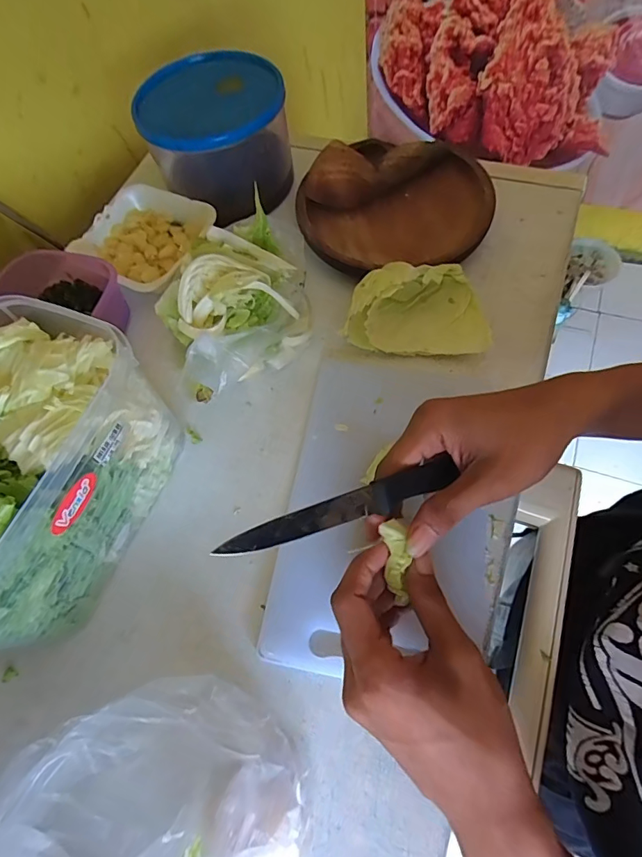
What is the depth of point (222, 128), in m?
0.42
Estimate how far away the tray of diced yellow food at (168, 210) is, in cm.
46.5
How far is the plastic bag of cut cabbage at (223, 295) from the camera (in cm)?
38.9
